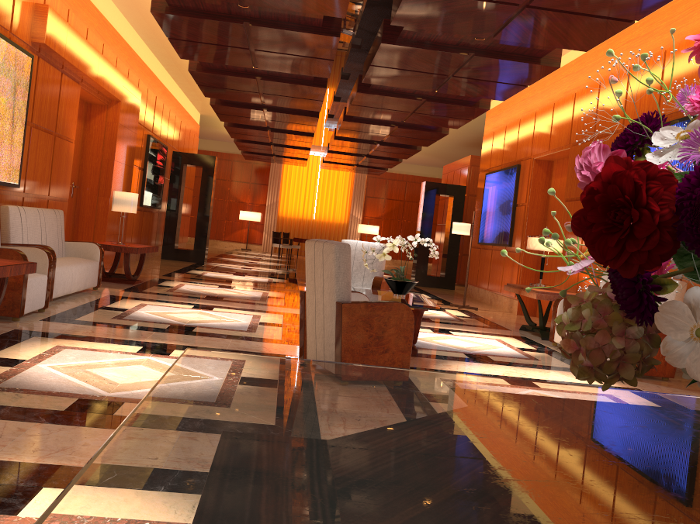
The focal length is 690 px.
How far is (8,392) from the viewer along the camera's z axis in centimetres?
361

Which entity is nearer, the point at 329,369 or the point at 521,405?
the point at 521,405

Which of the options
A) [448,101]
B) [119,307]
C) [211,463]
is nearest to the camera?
[211,463]

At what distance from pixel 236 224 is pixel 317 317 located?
23.0 m

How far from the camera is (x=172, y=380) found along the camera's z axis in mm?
1127

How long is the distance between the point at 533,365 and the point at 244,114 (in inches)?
377

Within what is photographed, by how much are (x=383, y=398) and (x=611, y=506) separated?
18.1 inches

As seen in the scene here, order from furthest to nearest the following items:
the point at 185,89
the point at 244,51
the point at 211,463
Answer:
the point at 185,89
the point at 244,51
the point at 211,463

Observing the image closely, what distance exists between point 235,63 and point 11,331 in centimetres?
566

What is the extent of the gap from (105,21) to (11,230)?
4.66 m

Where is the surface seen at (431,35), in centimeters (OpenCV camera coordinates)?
(92, -257, 772)

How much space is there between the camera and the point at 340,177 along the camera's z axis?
90.3ft

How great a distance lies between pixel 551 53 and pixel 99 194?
7080 mm

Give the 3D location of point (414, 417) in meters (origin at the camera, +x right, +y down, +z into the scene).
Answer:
(0.10, 0.24, 1.07)

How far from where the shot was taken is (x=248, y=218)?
26.2 m

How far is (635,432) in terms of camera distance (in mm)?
1133

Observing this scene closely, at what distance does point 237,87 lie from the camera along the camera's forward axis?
37.7 feet

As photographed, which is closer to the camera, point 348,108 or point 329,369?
point 329,369

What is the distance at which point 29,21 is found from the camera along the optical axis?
7337mm

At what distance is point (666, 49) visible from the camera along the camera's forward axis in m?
7.54

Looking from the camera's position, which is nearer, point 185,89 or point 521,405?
point 521,405

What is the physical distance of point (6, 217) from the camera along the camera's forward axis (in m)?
6.72

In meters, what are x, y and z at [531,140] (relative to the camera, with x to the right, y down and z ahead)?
(3.07, -2.06, 11.59)
